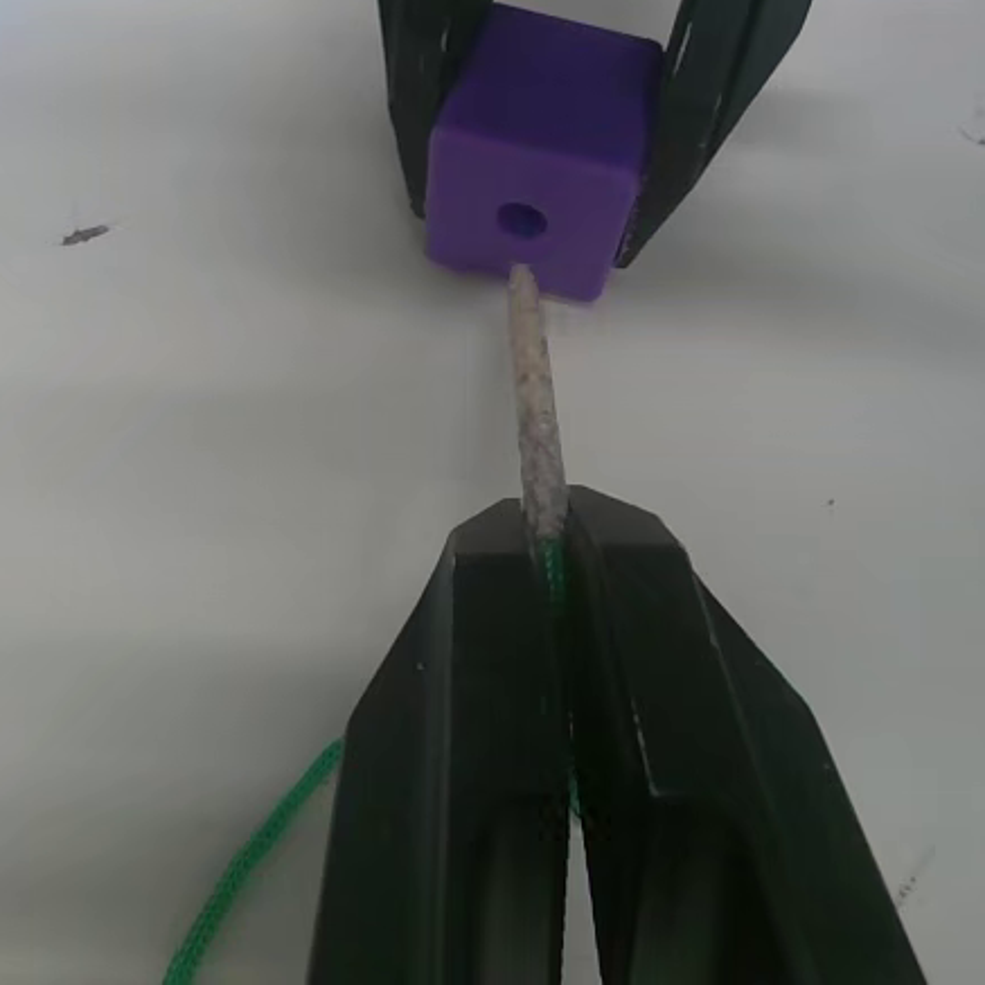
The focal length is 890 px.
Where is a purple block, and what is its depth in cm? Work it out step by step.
Location: (539, 138)
Edges: (508, 271), (570, 24)
Apparent size = sqrt((570 - 508)^2 + (271 - 24)^2) = 255 px
Actual size: about 3.7 cm
Distance from the camera = focal length * actual size / apparent size = 890 * 3.7 / 255 = 12.9 cm
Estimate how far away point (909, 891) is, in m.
0.114
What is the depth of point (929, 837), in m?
0.117
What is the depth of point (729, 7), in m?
0.111
